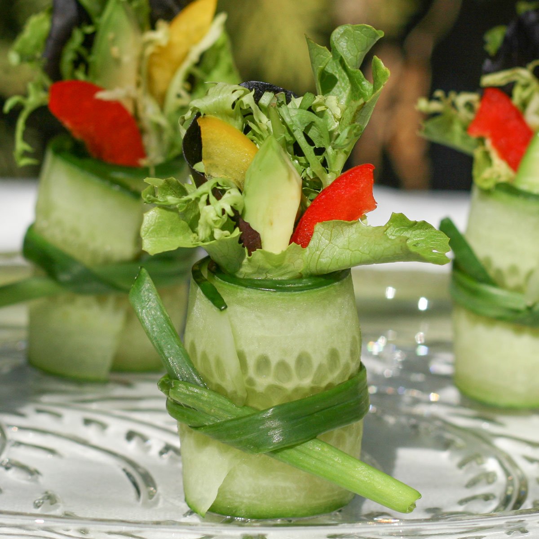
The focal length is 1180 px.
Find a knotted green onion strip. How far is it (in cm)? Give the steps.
Position in the image: (289, 415)
Endpoints: (129, 298), (414, 505)
Span in pixels = √((414 - 129)² + (505 - 298)²) = 352 px
Physical span ≈ 7.8 cm
Depth = focal length × physical span / span in pixels = 1180 × 7.8 / 352 = 26.1 cm
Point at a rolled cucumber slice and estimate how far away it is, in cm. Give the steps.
Position in the image: (268, 377)
Endpoints: (247, 515), (285, 291)
Span in pixels = √((285 - 247)² + (515 - 291)²) = 227 px
Physical span ≈ 5.1 cm
Depth = focal length × physical span / span in pixels = 1180 × 5.1 / 227 = 26.5 cm
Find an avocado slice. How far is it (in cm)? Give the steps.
Position in the image: (272, 195)
Endpoints: (270, 135), (273, 252)
Span in pixels = √((273 - 270)² + (252 - 135)²) = 117 px
Physical span ≈ 2.5 cm
Depth = focal length × physical span / span in pixels = 1180 × 2.5 / 117 = 25.2 cm
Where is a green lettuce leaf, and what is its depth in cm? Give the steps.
Position in the image: (351, 249)
Endpoints: (239, 268), (446, 236)
Span in pixels = √((446 - 239)² + (268 - 236)²) = 209 px
Physical span ≈ 4.5 cm
Depth = focal length × physical span / span in pixels = 1180 × 4.5 / 209 = 25.4 cm
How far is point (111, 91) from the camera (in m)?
0.336
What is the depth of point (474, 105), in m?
0.346
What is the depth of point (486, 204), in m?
0.337
